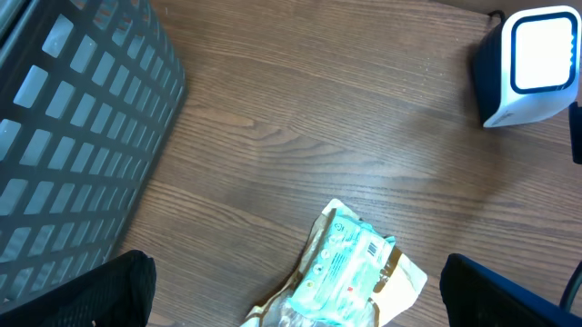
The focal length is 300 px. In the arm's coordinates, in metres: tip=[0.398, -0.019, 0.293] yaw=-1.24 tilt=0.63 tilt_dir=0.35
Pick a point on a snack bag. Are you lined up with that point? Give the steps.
Snack bag: pixel (355, 282)
Where the gripper would land if it went straight down: (294, 229)
Offset right in the image ≈ 0.068 m
Offset up in the image ≈ -0.057 m
Image right, in the arm's axes = (cos(yaw), sin(yaw)) = (cos(-1.24), sin(-1.24)) = (0.325, -0.946)
Image up, in the arm's axes = (-sin(yaw), cos(yaw)) = (0.946, 0.325)
Move = offset right * image right + offset up * image up = 0.068 * (0.325, -0.946) + (-0.057) * (0.946, 0.325) = (-0.032, -0.083) m
Target = tip + move = (0.398, -0.019) + (-0.032, -0.083) = (0.366, -0.102) m
Distance to move = sqrt((-0.032)^2 + (-0.083)^2) = 0.089 m
Lined up (within 0.02 m)? 0.089 >= 0.02, so no
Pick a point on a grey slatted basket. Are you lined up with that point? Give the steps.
Grey slatted basket: pixel (94, 92)
Where the gripper would land if it went straight down: (294, 229)
Offset right in the image ≈ -0.159 m
Offset up in the image ≈ 0.112 m
Image right, in the arm's axes = (cos(yaw), sin(yaw)) = (cos(-1.24), sin(-1.24)) = (0.325, -0.946)
Image up, in the arm's axes = (-sin(yaw), cos(yaw)) = (0.946, 0.325)
Move = offset right * image right + offset up * image up = -0.159 * (0.325, -0.946) + 0.112 * (0.946, 0.325) = (0.054, 0.187) m
Target = tip + move = (0.398, -0.019) + (0.054, 0.187) = (0.452, 0.168) m
Distance to move = sqrt(0.054^2 + 0.187^2) = 0.195 m
Lined up (within 0.02 m)? 0.195 >= 0.02, so no
